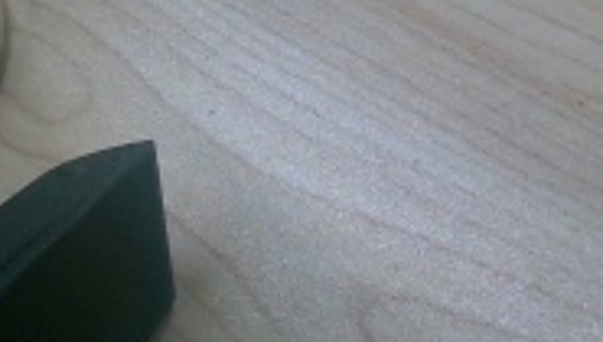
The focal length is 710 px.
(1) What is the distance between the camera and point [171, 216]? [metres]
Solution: approximately 0.129 metres
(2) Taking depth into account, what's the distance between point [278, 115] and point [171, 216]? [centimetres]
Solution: approximately 2.5 centimetres
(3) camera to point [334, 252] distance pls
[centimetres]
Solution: approximately 11.9 centimetres
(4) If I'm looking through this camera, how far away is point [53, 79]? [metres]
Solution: approximately 0.144 metres
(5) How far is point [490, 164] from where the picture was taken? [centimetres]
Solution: approximately 11.7 centimetres
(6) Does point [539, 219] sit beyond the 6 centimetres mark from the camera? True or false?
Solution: true
